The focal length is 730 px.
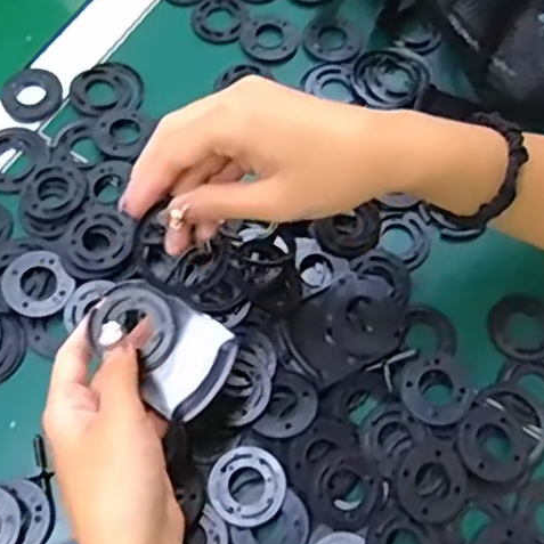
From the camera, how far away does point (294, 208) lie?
13.88 inches

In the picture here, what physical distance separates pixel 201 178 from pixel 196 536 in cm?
20.3

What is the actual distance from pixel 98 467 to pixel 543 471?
266 millimetres

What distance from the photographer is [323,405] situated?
17.68 inches

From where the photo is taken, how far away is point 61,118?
1.717 ft

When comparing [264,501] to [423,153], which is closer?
[423,153]

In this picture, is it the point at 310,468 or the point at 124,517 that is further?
the point at 310,468

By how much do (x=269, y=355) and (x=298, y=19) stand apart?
0.27 metres

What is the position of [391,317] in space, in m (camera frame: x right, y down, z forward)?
(0.076, 0.029, 0.463)

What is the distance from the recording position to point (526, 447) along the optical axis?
0.44m

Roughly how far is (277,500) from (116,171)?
0.24 metres

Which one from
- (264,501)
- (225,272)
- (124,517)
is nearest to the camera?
(124,517)

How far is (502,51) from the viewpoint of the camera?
509 mm

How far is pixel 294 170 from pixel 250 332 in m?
0.15

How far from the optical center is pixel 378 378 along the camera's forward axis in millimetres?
452

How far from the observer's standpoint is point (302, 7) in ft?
1.86

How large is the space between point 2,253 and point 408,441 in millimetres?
285

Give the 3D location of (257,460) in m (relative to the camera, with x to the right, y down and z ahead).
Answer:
(-0.009, 0.110, 0.431)

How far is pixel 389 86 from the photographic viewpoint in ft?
1.76

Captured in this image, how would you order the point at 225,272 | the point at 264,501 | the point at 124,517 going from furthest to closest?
the point at 225,272 > the point at 264,501 > the point at 124,517

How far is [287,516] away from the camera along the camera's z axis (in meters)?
0.42

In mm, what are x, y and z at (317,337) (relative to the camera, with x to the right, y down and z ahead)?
(29, 41, 458)

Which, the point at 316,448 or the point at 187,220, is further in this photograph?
the point at 316,448
